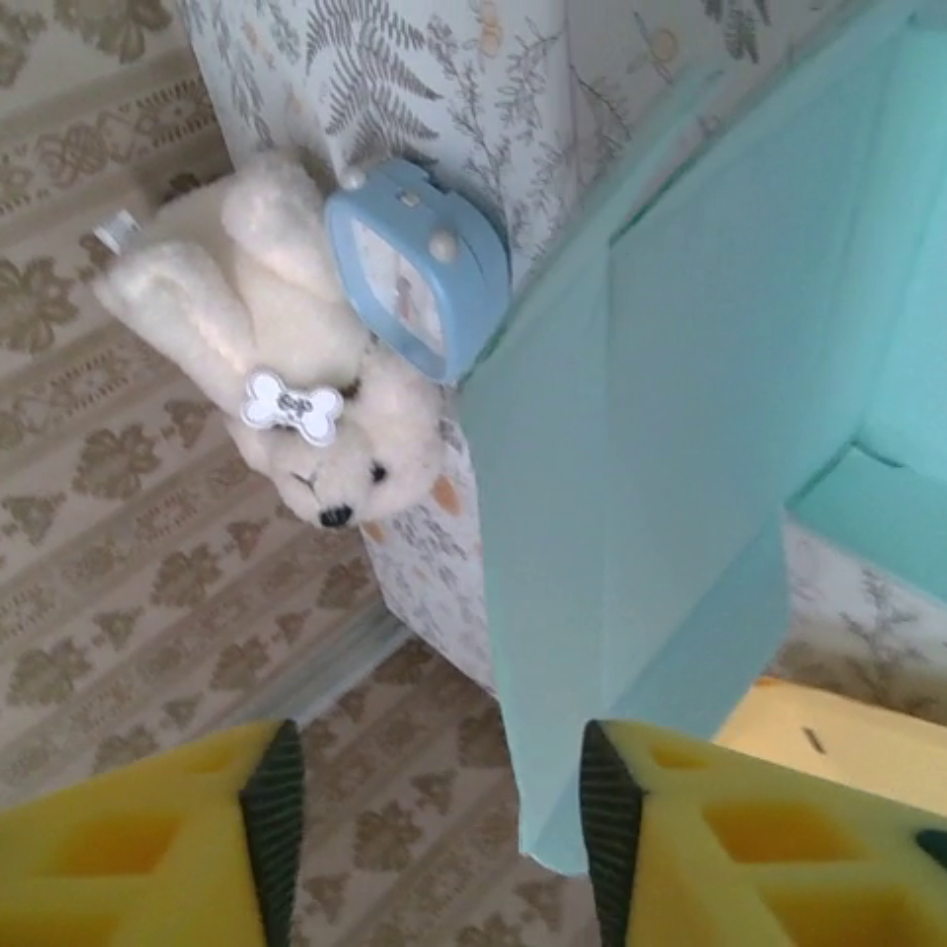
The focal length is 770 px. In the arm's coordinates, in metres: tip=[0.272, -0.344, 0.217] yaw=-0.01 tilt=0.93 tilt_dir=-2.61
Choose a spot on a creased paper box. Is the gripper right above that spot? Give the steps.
Creased paper box: at (657, 454)
Where the gripper would land: right of the image
Error right in the image ≈ -0.028 m
Error up in the image ≈ -0.036 m
Image right, in the arm's axes = (cos(yaw), sin(yaw)) = (cos(-0.01), sin(-0.01)) = (1.000, -0.010)
Image up, in the arm's axes = (-sin(yaw), cos(yaw)) = (0.010, 1.000)
Move = error right × image right + error up × image up = -0.028 × (1.000, -0.010) + (-0.036) × (0.010, 1.000) = (-0.028, -0.036) m
New position = tip + move = (0.272, -0.344) + (-0.028, -0.036) = (0.244, -0.380) m
Length of the move = √((-0.028)² + (-0.036)²) = 0.046 m
Lined up (within 0.02 m)? 0.046 ≥ 0.02, so no
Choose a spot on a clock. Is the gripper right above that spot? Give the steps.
Clock: at (417, 267)
Where the gripper would land: right of the image
Error right in the image ≈ -0.184 m
Error up in the image ≈ -0.097 m
Image right, in the arm's axes = (cos(yaw), sin(yaw)) = (cos(-0.01), sin(-0.01)) = (1.000, -0.010)
Image up, in the arm's axes = (-sin(yaw), cos(yaw)) = (0.010, 1.000)
Move = error right × image right + error up × image up = -0.184 × (1.000, -0.010) + (-0.097) × (0.010, 1.000) = (-0.185, -0.095) m
New position = tip + move = (0.272, -0.344) + (-0.185, -0.095) = (0.087, -0.439) m
Length of the move = √((-0.185)² + (-0.095)²) = 0.208 m
Lined up (within 0.02 m)? 0.208 ≥ 0.02, so no
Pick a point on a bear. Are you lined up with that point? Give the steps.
Bear: at (292, 385)
Where the gripper would land: right of the image
Error right in the image ≈ -0.257 m
Error up in the image ≈ -0.197 m
Image right, in the arm's axes = (cos(yaw), sin(yaw)) = (cos(-0.01), sin(-0.01)) = (1.000, -0.010)
Image up, in the arm's axes = (-sin(yaw), cos(yaw)) = (0.010, 1.000)
Move = error right × image right + error up × image up = -0.257 × (1.000, -0.010) + (-0.197) × (0.010, 1.000) = (-0.259, -0.194) m
New position = tip + move = (0.272, -0.344) + (-0.259, -0.194) = (0.013, -0.538) m
Length of the move = √((-0.259)² + (-0.194)²) = 0.324 m
Lined up (within 0.02 m)? 0.324 ≥ 0.02, so no
